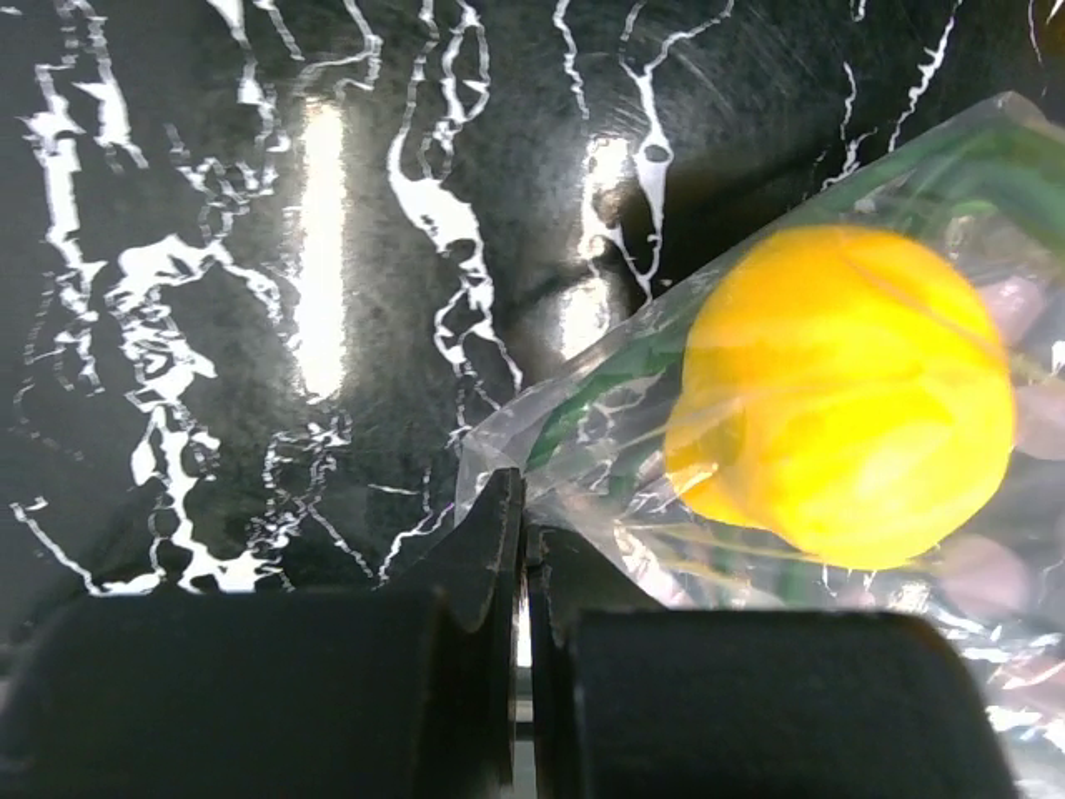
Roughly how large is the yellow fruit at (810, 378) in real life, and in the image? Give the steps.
Real size ≈ 7.1 cm
Opposite edges: (689, 333), (1008, 454)
Apparent size = sqrt((1008 - 689)^2 + (454 - 333)^2) = 341 px
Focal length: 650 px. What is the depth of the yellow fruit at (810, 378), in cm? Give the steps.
Distance from the camera = focal length * real size / apparent size = 650 * 7.1 / 341 = 13.5 cm
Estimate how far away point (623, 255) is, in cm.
19.4
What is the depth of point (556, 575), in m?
0.087
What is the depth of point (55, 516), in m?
0.216
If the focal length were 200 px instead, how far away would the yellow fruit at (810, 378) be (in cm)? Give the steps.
Distance from the camera = focal length * real size / apparent size = 200 * 7.1 / 341 = 4.2 cm
